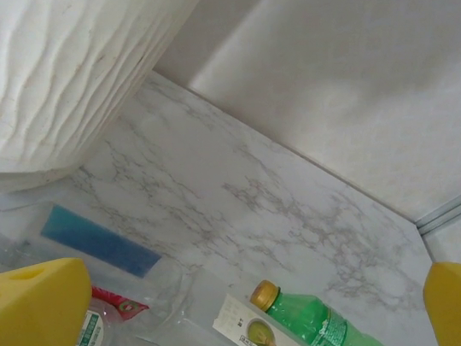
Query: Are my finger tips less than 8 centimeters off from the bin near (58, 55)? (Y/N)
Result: N
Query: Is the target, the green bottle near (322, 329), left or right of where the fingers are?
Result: right
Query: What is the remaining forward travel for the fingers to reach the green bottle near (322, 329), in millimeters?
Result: 140 millimeters
